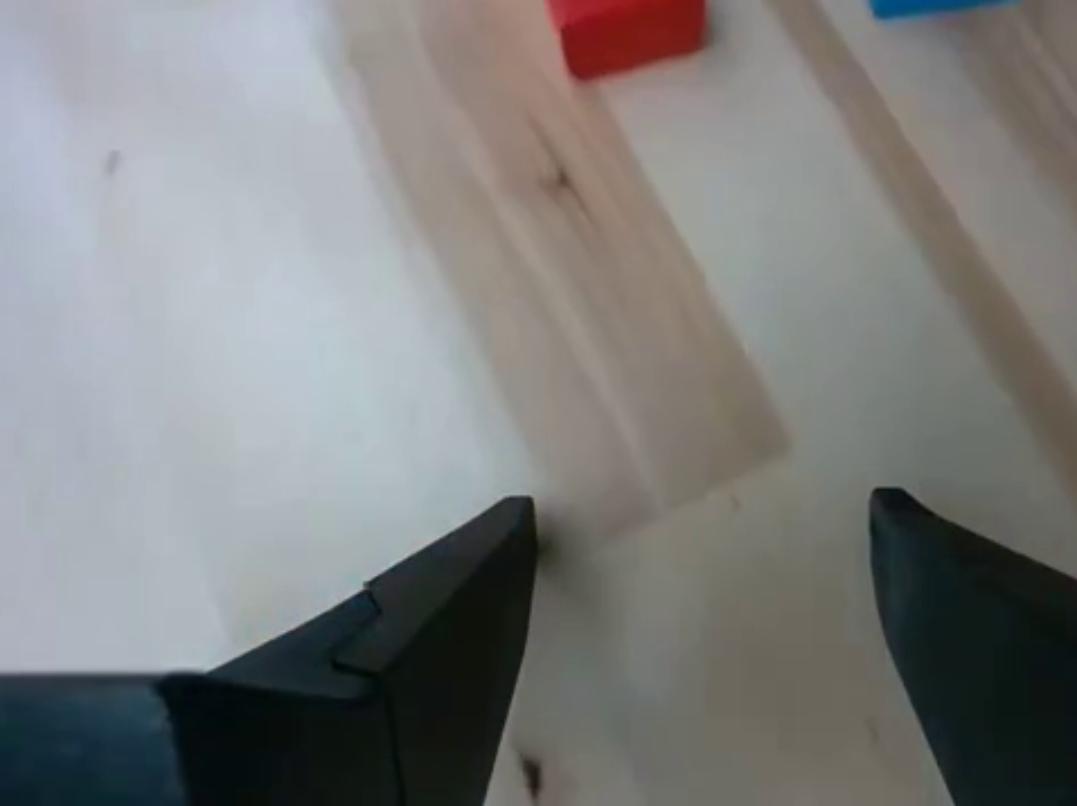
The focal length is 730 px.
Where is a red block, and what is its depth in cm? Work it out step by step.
Location: (620, 30)
Edges: (562, 37), (701, 37)
Apparent span = 701 - 562 = 139 px
Real span ≈ 2.1 cm
Distance = focal length × real span / apparent span = 730 × 2.1 / 139 = 11.0 cm
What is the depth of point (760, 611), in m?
0.091
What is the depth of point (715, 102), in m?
0.110
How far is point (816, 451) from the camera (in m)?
0.095
